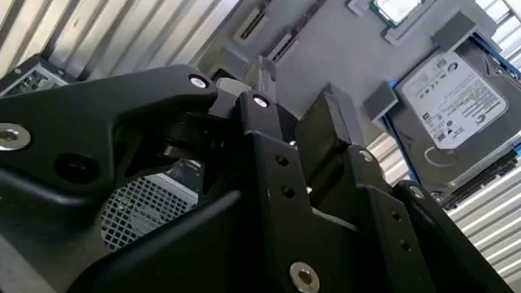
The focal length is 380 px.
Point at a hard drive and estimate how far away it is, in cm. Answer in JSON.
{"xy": [461, 116], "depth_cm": 29.2}
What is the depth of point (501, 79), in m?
0.280
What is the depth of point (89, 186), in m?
0.062
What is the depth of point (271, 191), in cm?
7.8
